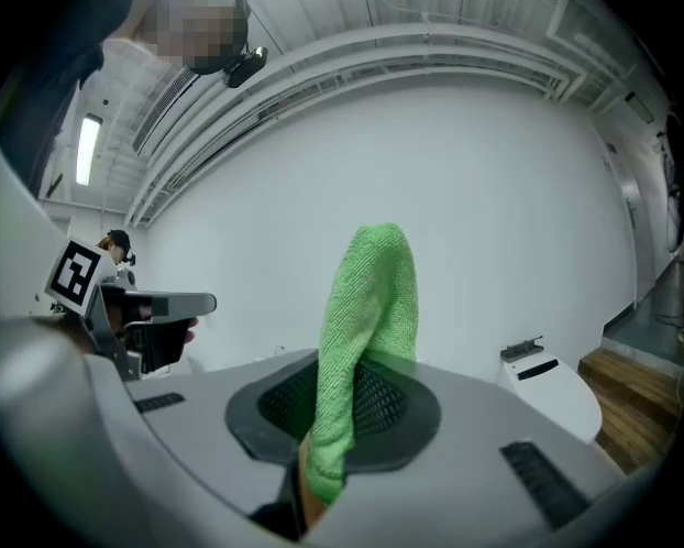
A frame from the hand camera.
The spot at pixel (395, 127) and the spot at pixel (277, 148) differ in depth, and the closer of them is the spot at pixel (395, 127).
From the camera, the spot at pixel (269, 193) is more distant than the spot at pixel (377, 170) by 21.1 centimeters.
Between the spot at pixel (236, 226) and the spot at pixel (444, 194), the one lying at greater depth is the spot at pixel (236, 226).
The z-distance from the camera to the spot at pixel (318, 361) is 9.0 centimeters.
